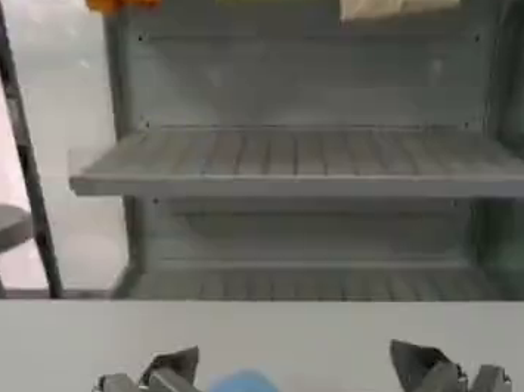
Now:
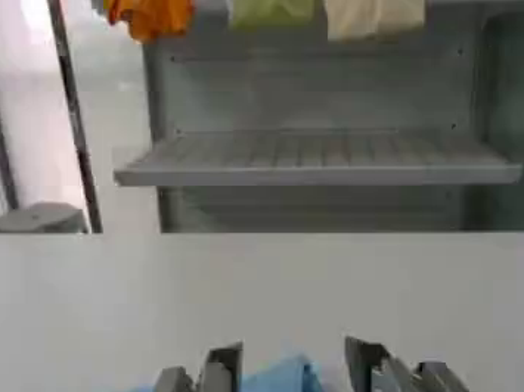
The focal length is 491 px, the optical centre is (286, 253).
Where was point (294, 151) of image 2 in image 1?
[288, 152]
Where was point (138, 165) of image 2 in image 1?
[100, 170]
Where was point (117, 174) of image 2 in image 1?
[74, 181]
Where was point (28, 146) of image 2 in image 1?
out of view
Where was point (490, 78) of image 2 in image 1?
[511, 71]
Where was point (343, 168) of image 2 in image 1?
[352, 178]
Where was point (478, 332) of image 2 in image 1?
out of view
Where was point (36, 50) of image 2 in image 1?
out of view
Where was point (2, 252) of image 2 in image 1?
out of view
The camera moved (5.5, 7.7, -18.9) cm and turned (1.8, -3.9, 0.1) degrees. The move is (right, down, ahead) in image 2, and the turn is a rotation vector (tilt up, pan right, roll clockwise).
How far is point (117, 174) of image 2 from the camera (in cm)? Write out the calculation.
Match in image 1: (74, 181)
Lens distortion: small
Without the rotation = (74, 181) rotated by (-1.8, 3.9, -0.1) degrees = (113, 199)
Parallax in y = 199 - 174 = 25 px
Pixels from centre = 199 - 253 = -54 px
Depth = (focal length * move down - pixels from centre * move ahead) / parallax = (491 * 7.7 - (-54) * (-18.9)) / 25 = (3780.7 - 1020.6) / 25 = 2760.1 / 25 = 110.4 cm
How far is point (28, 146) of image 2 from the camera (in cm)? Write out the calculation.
Match in image 1: out of view, so can't triangulate
Depth by eye ≈ 174.7 cm
